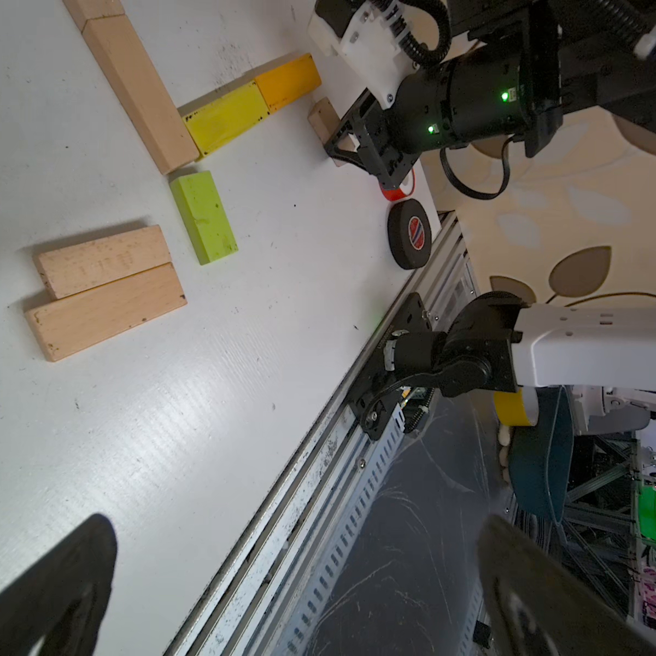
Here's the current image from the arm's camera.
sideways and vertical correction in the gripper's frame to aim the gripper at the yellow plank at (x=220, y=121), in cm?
Move the gripper 6.0 cm to the left and 9.3 cm up.
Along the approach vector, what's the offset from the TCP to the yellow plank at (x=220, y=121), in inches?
Around 10.3 in forward.
